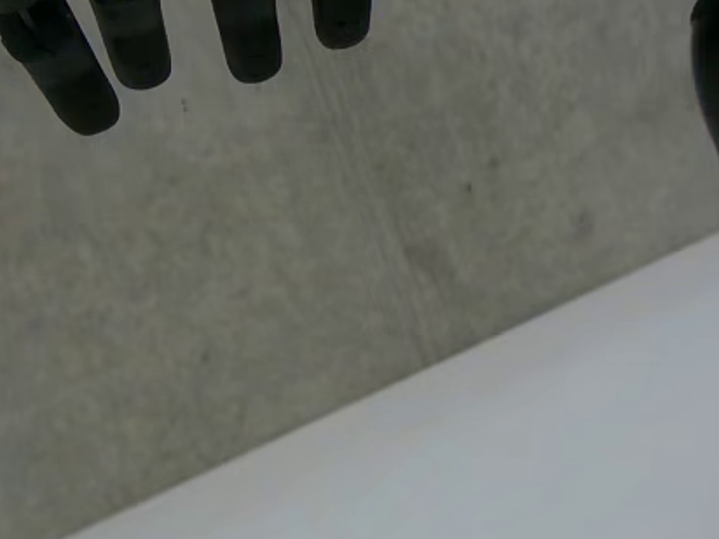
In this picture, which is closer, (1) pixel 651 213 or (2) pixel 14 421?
(2) pixel 14 421

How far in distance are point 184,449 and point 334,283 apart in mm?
211

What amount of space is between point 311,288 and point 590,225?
314 millimetres

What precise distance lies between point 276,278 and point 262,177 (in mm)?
96

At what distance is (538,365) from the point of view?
23.27 inches

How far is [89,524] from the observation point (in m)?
0.611

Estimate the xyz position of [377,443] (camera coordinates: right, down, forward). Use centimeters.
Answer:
(1.5, 14.4, 56.0)

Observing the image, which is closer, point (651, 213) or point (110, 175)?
point (110, 175)

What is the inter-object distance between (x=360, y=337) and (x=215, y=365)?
0.468ft

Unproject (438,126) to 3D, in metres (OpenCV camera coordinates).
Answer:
(0.080, -0.143, 0.696)

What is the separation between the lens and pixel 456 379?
0.634m

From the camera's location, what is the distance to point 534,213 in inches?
28.57

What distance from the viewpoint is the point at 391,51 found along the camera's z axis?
682mm

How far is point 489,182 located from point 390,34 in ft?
0.582

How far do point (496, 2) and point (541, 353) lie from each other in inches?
14.24

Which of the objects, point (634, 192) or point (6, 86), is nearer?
point (6, 86)

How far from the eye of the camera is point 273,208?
65.4cm

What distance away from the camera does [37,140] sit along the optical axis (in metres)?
0.600

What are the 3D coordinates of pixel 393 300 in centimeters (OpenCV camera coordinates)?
(3.4, 3.2, 68.5)

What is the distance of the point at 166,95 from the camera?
0.627 metres

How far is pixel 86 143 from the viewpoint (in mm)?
611
